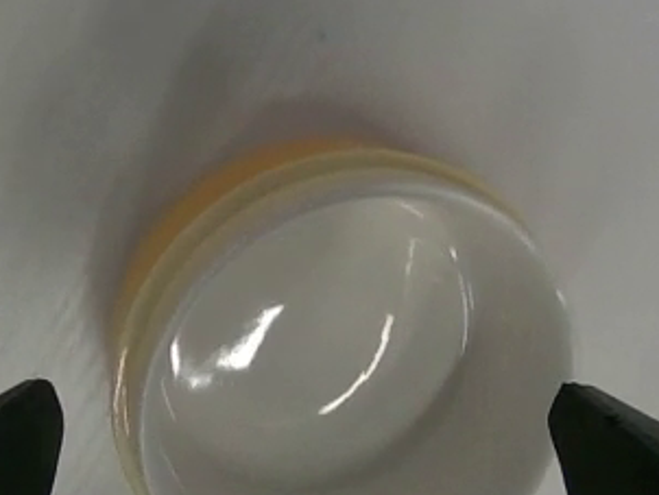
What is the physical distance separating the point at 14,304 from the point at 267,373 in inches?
2.84

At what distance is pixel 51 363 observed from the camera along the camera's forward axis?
0.225 metres

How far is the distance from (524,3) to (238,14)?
81mm

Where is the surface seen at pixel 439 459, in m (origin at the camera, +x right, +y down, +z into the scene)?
(0.033, 0.064, 0.253)

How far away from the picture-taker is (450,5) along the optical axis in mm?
233

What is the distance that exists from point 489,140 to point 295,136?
0.190 feet

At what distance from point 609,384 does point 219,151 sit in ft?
0.504

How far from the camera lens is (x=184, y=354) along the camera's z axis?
235 millimetres

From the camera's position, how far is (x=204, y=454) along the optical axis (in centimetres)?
24.3

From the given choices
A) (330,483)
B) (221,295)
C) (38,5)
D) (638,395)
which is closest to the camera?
(38,5)

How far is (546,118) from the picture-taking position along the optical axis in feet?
0.823

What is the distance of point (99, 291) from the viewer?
22.4cm

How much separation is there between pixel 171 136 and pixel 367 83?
0.054 m

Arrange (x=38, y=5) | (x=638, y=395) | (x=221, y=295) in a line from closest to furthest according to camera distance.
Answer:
(x=38, y=5)
(x=221, y=295)
(x=638, y=395)

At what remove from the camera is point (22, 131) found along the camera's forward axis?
20.9 cm

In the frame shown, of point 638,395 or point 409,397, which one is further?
point 638,395

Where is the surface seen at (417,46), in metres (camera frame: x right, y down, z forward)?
(0.024, -0.054, 0.233)

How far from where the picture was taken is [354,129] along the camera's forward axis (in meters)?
0.234

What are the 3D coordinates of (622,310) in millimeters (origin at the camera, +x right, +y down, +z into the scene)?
(96, 21, 277)

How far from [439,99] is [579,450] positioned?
12.6 cm

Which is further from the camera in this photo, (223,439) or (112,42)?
(223,439)

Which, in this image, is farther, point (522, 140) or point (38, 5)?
point (522, 140)

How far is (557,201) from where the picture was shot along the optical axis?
0.259 meters
